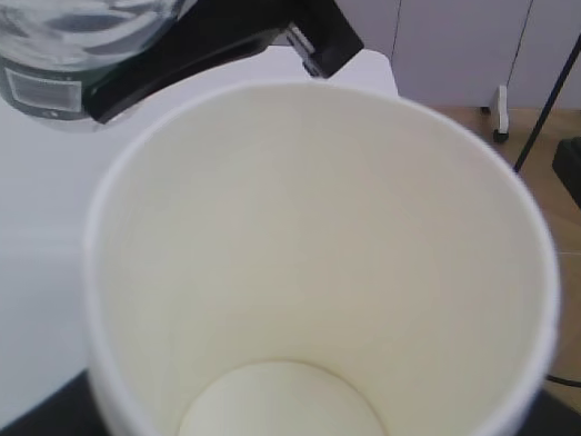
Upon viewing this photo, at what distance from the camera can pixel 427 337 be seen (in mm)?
111

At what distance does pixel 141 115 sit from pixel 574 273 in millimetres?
1308

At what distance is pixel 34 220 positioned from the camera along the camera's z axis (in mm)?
367

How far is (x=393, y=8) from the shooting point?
1.72m

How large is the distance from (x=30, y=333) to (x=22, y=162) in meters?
0.18

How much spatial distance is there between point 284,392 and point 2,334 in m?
0.21

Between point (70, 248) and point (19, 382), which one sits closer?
point (19, 382)

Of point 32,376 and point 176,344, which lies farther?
point 32,376

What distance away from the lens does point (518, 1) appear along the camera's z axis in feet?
5.73

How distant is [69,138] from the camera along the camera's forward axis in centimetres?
45.1

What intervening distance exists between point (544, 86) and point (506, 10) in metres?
0.34

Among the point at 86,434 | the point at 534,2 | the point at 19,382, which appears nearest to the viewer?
the point at 86,434

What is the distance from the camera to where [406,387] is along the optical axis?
124mm

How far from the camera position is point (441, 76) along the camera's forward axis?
1.91 m

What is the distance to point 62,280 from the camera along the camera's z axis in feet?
1.06

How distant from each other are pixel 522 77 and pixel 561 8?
0.805ft

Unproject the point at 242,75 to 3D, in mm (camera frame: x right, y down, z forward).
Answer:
(-49, -147, 560)

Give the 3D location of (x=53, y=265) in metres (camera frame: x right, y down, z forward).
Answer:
(-0.144, 0.029, 0.333)

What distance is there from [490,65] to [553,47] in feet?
0.68

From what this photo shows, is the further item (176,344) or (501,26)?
(501,26)

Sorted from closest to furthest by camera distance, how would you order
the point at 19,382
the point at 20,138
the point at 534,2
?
1. the point at 19,382
2. the point at 20,138
3. the point at 534,2

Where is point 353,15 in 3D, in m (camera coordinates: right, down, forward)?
(0.199, -0.638, 1.721)

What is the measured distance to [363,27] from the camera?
1751 millimetres
